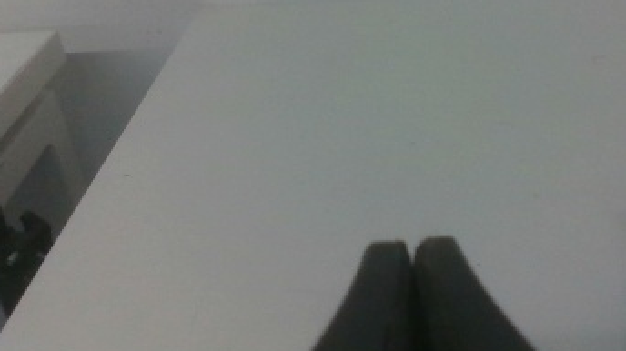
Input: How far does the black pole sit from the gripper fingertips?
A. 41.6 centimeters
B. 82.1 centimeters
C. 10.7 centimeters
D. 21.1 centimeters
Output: A
